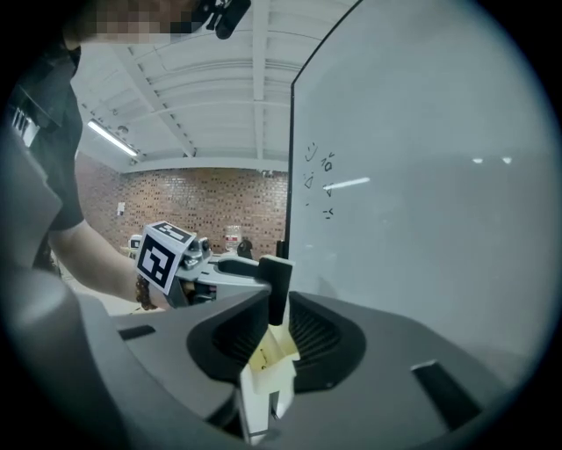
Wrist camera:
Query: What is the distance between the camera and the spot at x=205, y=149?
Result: 243.0 cm
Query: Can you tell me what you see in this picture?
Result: I see a large whiteboard with a few small dark marks on the right, a person in a dark top on the left by a device with a black-and-white marker, and a tiled wall in the background.
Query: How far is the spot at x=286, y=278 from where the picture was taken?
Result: 17.9 cm
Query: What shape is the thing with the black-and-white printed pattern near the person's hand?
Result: It is shaped like a cube, with flat square faces.
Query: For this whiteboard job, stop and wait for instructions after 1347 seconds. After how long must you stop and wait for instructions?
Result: I must stop and wait after 1347 seconds.
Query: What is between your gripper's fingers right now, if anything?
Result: A pale yellow and white item is between my black ribbed fingers, though I can't tell exactly what it is.
